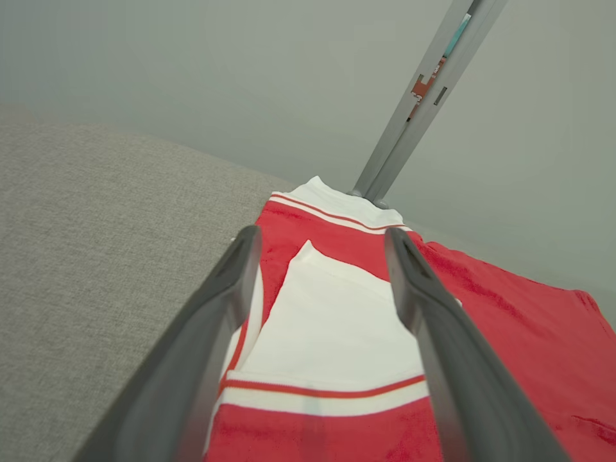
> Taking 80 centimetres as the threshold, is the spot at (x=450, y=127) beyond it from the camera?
No.
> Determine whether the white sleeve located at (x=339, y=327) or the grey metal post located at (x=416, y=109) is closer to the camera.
The white sleeve.
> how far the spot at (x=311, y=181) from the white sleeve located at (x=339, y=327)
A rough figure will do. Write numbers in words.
Twenty-three centimetres.
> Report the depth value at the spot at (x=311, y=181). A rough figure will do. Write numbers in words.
Thirty-nine centimetres.
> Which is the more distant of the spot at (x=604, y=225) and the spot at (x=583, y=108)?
The spot at (x=604, y=225).
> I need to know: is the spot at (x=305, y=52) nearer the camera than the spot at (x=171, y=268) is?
No.
